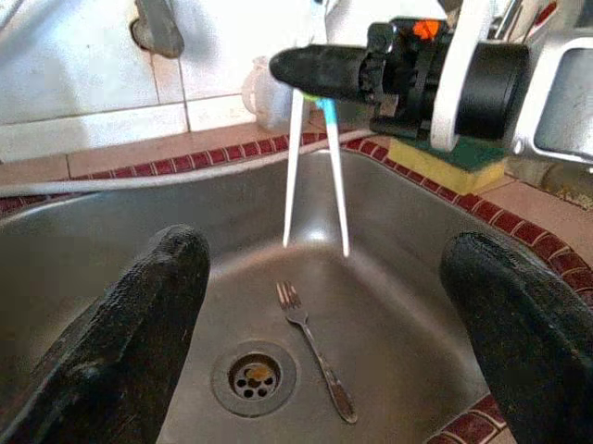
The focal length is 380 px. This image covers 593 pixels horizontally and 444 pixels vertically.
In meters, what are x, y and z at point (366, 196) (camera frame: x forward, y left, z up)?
(0.438, -0.078, 0.025)

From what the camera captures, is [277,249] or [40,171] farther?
[277,249]

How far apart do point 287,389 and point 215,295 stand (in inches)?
5.52

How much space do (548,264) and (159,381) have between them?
0.980ft

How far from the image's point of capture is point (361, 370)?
0.37 metres

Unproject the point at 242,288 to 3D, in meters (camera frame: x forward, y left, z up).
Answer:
(0.449, 0.069, -0.084)

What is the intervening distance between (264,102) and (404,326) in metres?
0.30

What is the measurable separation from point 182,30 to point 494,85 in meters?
0.34

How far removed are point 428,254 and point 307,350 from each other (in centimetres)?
16.0

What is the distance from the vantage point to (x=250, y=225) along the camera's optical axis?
45.1 cm

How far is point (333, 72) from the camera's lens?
0.18 m

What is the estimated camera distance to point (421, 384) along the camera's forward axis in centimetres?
36.0

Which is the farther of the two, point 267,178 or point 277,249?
point 277,249

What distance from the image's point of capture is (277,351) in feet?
1.27

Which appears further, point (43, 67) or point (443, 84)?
point (43, 67)

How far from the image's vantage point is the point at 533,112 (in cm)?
15.8

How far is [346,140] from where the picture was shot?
0.44 m

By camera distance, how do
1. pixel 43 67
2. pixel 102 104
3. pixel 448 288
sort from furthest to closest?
1. pixel 102 104
2. pixel 43 67
3. pixel 448 288

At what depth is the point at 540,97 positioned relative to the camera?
0.16 meters

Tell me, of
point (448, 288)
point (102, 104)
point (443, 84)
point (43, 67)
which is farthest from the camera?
point (102, 104)

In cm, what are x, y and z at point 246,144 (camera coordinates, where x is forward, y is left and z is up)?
(42.4, 6.1, 8.3)

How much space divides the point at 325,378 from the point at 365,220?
0.610 ft

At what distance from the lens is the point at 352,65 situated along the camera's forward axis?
7.03 inches
